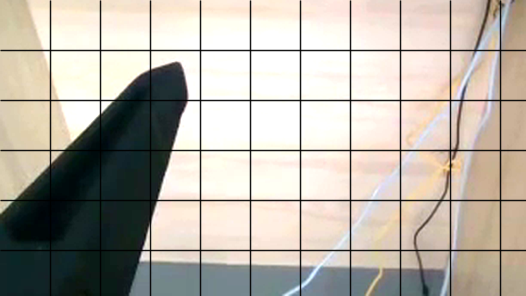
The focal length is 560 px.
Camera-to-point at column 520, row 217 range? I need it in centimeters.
72.7 centimetres
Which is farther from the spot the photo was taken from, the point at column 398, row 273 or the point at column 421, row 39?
The point at column 398, row 273
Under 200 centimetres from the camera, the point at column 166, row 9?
Yes
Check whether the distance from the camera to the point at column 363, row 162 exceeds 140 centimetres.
No
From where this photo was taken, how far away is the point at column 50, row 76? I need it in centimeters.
98.0 centimetres
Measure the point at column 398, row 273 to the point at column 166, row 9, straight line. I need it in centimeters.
71.3 centimetres
